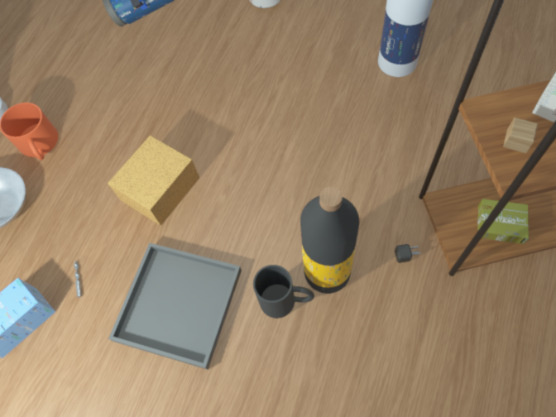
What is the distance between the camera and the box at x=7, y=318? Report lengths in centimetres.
Approximately 91.0 cm.
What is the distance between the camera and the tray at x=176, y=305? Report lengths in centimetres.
Approximately 96.7 cm.
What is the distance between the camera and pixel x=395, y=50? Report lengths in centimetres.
Approximately 109.5 cm.
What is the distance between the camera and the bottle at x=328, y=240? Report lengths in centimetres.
Approximately 74.1 cm.
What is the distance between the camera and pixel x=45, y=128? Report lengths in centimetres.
Approximately 110.3 cm.
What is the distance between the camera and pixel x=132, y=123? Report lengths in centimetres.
Approximately 115.8 cm.
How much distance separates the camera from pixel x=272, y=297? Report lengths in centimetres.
Roughly 95.9 cm.
